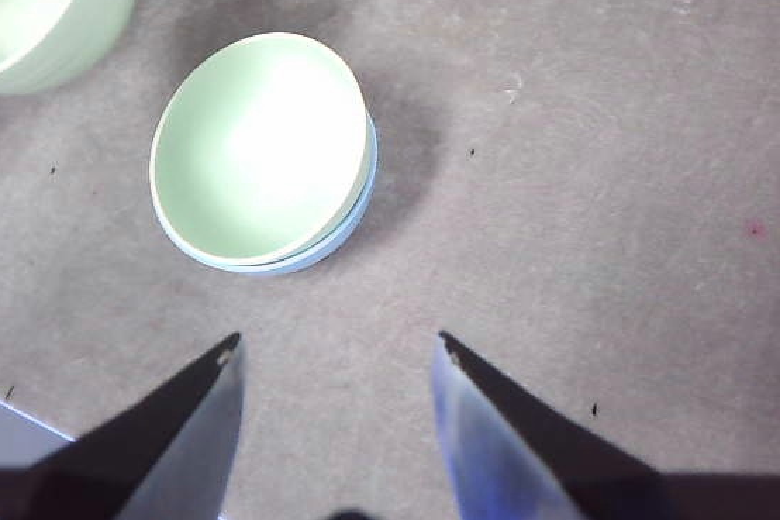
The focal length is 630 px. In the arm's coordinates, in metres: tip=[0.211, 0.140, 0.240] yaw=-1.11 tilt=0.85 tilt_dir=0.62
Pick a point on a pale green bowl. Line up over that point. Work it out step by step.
Pale green bowl: at (14, 6)
Going straight down, the gripper lands at: (416, 470)
Error right in the picture ≈ -0.245 m
Error up in the picture ≈ 0.284 m
Picture right, in the arm's axes = (cos(yaw), sin(yaw)) = (cos(-1.11), sin(-1.11)) = (0.445, -0.896)
Picture up, in the arm's axes = (-sin(yaw), cos(yaw)) = (0.896, 0.445)
Move = error right × picture right + error up × picture up = -0.245 × (0.445, -0.896) + 0.284 × (0.896, 0.445) = (0.145, 0.346) m
New position = tip + move = (0.211, 0.140) + (0.145, 0.346) = (0.356, 0.486) m
Distance to move = √(0.145² + 0.346²) = 0.375 m
Lined up already (within 0.02 m)? 0.375 ≥ 0.02, so no
